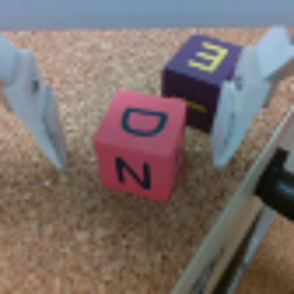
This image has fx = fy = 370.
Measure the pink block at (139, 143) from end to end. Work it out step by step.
True size ≈ 4.4 cm
Endpoints: (131, 190), (147, 97)
Size in pixels = √((147 - 131)² + (190 - 97)²) = 94 px
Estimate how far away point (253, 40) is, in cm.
26.0
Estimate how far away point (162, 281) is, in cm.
15.4
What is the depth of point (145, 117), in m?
0.16
